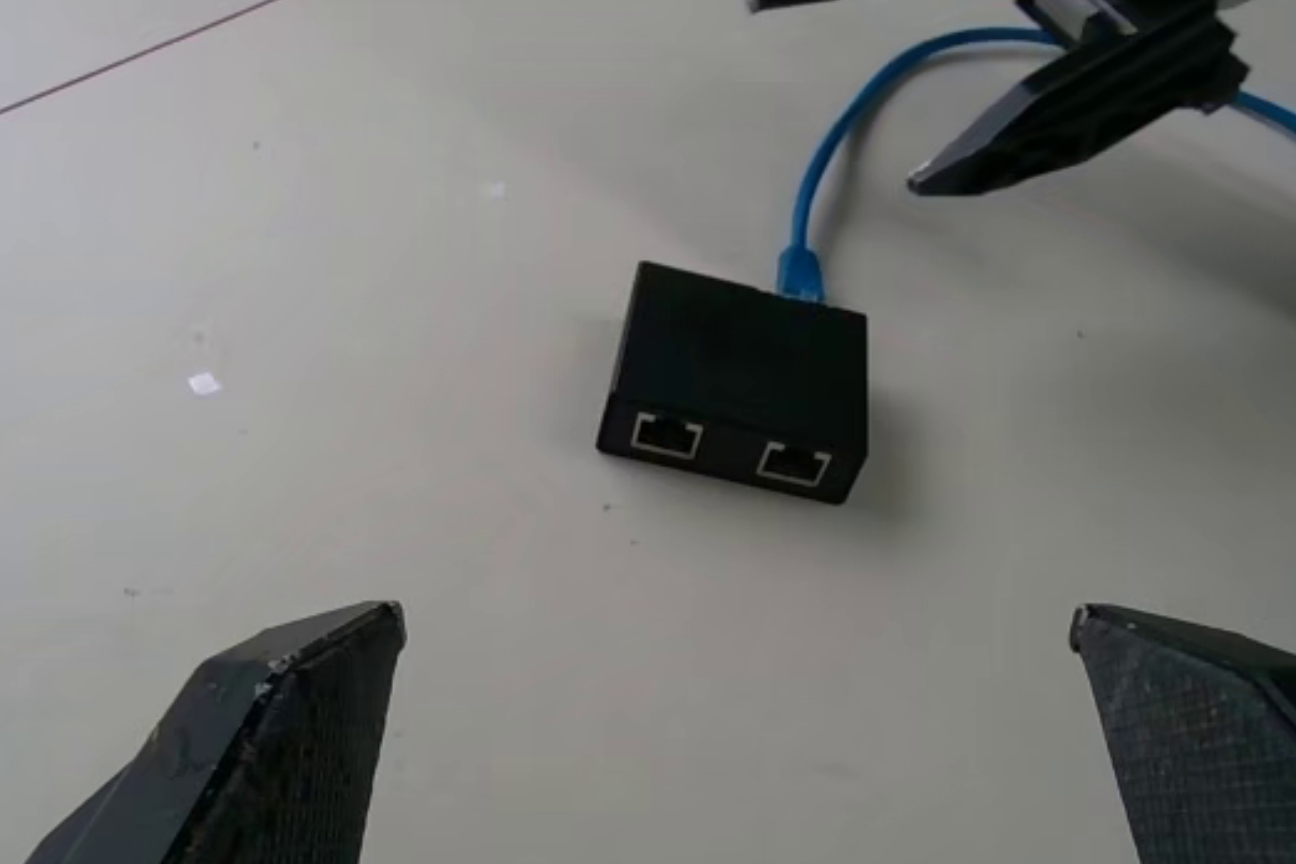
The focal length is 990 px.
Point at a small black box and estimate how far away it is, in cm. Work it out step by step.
Pixel: (736, 383)
Opposite edges: (619, 355), (868, 414)
Span in pixels = √((868 - 619)² + (414 - 355)²) = 256 px
Actual span ≈ 5.5 cm
Distance = focal length × actual span / span in pixels = 990 × 5.5 / 256 = 21.3 cm
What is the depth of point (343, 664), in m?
0.09
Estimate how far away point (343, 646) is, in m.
0.09
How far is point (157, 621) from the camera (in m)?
0.17
